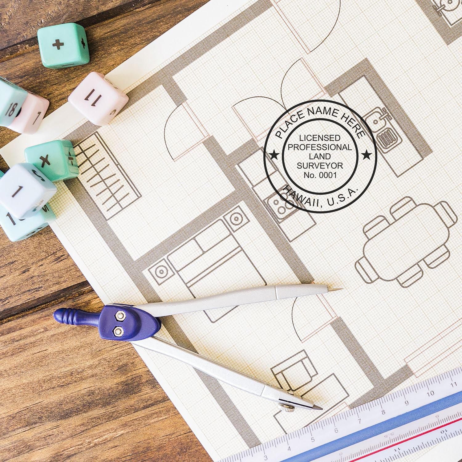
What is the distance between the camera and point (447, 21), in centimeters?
Roughly 26 centimeters.
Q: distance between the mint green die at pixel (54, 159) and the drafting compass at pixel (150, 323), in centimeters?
Around 7 centimeters.
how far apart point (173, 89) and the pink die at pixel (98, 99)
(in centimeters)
Roughly 3 centimeters in a straight line.
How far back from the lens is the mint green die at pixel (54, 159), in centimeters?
Close to 25 centimeters.
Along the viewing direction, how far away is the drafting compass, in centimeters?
Close to 26 centimeters.
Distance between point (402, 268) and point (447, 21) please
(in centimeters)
Around 10 centimeters.
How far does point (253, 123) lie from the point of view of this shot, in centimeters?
26 centimeters or so.
